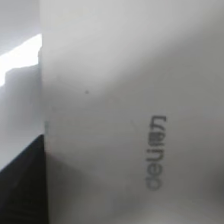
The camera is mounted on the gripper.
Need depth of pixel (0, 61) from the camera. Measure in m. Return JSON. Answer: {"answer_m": 0.152}
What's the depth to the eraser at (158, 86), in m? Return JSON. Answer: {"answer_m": 0.100}
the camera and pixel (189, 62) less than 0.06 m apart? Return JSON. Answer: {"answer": false}
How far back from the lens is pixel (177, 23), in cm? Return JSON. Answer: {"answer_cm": 9.6}
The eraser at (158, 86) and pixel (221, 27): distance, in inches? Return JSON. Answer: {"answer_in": 0.9}
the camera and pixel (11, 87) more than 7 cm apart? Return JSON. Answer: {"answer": true}
